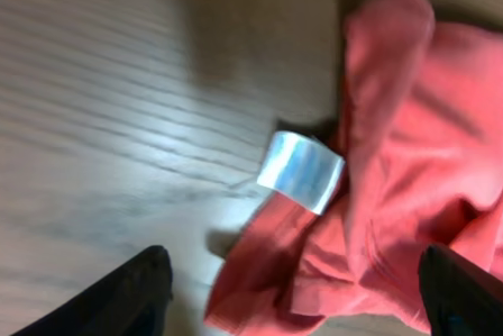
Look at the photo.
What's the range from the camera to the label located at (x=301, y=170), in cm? 17.7cm
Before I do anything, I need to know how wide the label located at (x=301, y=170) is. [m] 0.037m
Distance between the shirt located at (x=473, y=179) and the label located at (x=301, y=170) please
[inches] 3.2in
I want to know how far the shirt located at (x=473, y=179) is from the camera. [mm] 170mm
